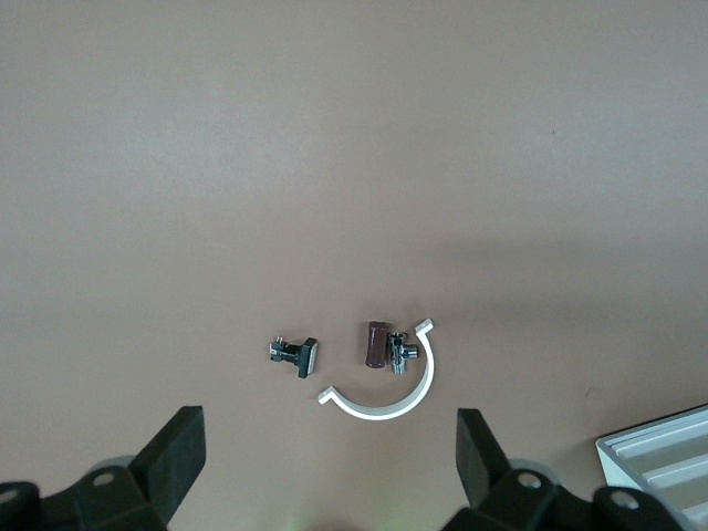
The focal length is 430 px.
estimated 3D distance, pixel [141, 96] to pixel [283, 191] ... 222 mm.
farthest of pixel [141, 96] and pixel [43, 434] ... Pixel [43, 434].
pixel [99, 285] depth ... 605 mm.
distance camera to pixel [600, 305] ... 616 mm.
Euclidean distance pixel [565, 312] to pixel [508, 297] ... 89 mm.
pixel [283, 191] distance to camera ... 584 mm.
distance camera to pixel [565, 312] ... 618 mm.
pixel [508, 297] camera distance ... 613 mm.
